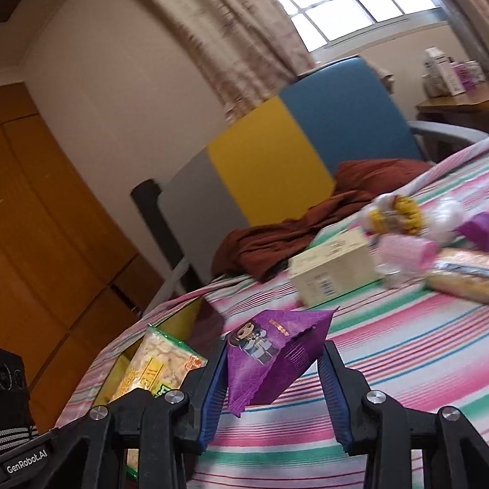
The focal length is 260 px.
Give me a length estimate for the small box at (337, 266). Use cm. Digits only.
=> 9.3
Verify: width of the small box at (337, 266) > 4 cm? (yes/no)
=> Yes
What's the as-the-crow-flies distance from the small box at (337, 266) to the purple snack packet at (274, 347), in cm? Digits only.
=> 20.3
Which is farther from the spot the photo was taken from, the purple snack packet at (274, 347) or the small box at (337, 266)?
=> small box
